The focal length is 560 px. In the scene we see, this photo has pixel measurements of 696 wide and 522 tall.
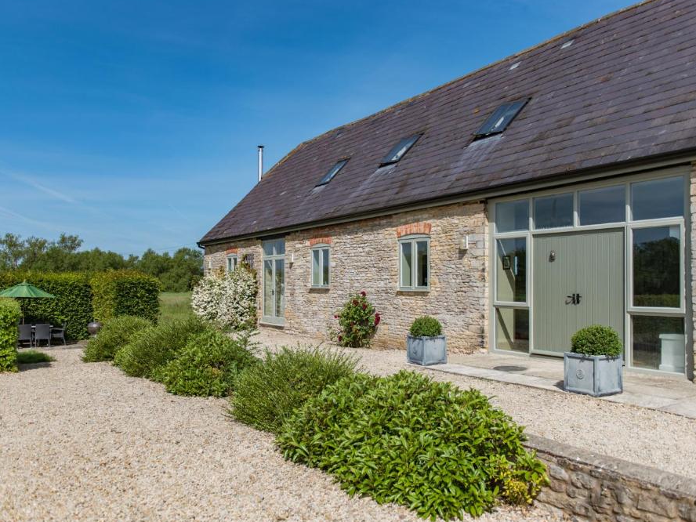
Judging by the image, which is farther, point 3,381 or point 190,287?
point 190,287

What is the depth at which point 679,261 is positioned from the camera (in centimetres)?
747

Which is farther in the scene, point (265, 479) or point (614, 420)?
point (614, 420)

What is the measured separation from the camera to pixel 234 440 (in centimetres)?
553

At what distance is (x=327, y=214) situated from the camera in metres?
14.0

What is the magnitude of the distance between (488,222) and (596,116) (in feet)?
8.11

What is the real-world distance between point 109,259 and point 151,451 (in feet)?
163

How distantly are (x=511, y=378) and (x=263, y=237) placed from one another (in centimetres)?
1090

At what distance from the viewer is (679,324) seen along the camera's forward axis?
24.6 ft

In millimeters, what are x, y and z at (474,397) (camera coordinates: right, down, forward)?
(1063, 1147, 4705)

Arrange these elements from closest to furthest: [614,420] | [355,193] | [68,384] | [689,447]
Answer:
[689,447]
[614,420]
[68,384]
[355,193]

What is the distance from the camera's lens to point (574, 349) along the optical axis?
682 cm

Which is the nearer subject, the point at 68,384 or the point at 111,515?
the point at 111,515

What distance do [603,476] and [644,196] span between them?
5.49 m

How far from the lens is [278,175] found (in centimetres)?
2074

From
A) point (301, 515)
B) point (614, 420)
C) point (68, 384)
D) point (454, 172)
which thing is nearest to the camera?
point (301, 515)

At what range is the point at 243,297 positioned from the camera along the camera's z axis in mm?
17641

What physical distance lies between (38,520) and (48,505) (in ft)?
0.85

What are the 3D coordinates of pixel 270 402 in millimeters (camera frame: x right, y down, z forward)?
(-793, 1441, 5770)

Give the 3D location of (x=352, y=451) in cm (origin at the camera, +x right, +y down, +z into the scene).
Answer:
(4, 150, 446)

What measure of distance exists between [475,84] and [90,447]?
11.8 meters

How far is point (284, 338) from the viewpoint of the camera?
14527 millimetres

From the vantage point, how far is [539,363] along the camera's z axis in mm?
8993
